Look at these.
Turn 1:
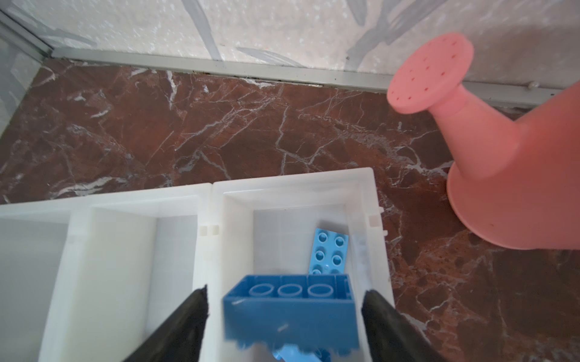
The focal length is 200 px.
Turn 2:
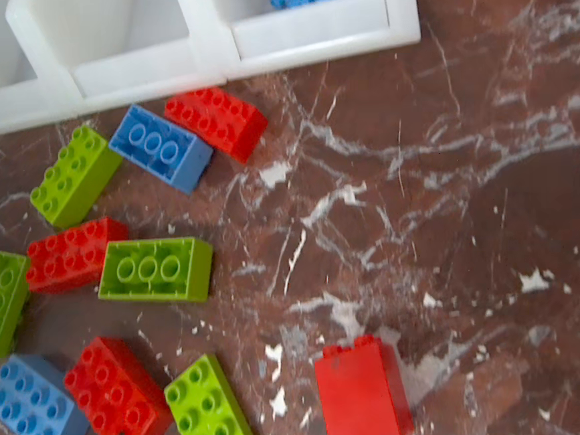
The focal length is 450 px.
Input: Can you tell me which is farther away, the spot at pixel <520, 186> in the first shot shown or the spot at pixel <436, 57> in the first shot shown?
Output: The spot at pixel <520, 186> in the first shot shown.
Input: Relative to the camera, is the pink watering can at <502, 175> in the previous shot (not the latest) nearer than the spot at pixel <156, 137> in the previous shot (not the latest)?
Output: Yep.
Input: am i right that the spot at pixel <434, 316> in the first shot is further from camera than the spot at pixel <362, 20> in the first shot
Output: Nope.
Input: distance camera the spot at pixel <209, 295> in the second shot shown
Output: About 11.1 inches.
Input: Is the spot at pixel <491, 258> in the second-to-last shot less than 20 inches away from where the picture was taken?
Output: Yep.
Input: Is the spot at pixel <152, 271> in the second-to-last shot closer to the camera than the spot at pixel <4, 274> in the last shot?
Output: Yep.
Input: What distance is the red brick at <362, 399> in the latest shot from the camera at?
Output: About 7.7 inches.
